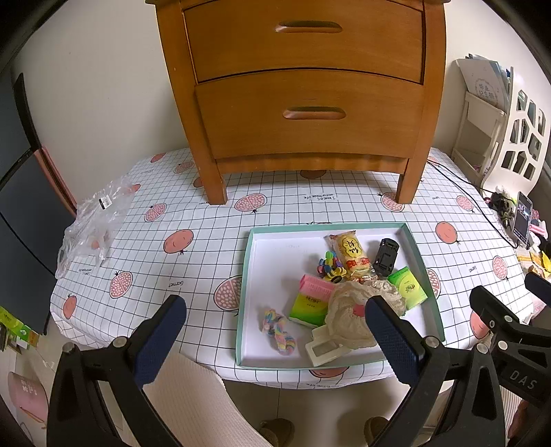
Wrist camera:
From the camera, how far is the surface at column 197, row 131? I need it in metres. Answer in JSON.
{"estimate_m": 0.337}

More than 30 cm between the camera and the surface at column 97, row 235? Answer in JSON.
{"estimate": true}

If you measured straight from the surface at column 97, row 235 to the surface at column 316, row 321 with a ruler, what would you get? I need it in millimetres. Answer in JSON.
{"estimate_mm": 602}

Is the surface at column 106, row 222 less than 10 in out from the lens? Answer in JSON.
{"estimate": false}

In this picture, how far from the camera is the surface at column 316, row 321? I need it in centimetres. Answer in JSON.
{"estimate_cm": 26.1}

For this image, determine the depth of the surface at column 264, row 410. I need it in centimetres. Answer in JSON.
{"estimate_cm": 54.6}

